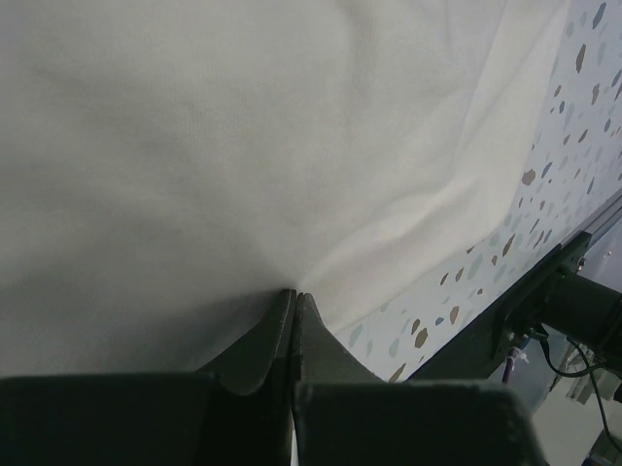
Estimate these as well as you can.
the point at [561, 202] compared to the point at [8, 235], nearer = the point at [8, 235]
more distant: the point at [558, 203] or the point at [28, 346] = the point at [558, 203]
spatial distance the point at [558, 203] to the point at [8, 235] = 39.8 cm
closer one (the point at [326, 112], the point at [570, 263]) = the point at [326, 112]
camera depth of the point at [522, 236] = 32.1 cm
